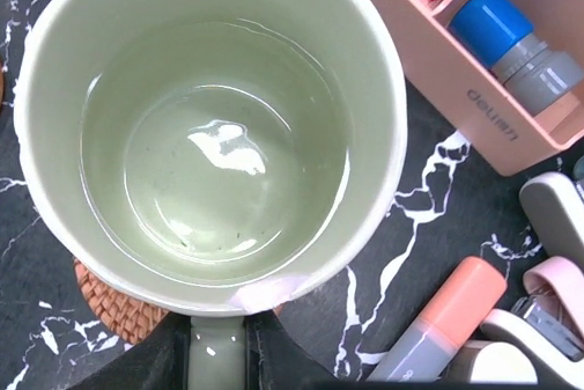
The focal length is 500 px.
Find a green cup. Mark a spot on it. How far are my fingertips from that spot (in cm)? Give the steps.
Where the fingertips would meet: at (219, 311), depth ~ 14.9 cm
Green cup: at (212, 142), depth ~ 15.0 cm
Ahead = object depth - fingertip depth = 15.0 - 14.9 = 0.1 cm
Right of the fingertips ~ -0.2 cm
Down from the fingertips ~ -5.0 cm
Straight-line distance = sqrt(ahead**2 + right**2 + down**2) = sqrt(0.1**2 + (-0.2)**2 + (-5.0)**2) = 5.0 cm
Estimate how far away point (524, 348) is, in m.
0.22
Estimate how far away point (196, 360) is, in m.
0.12
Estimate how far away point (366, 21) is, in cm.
10.8
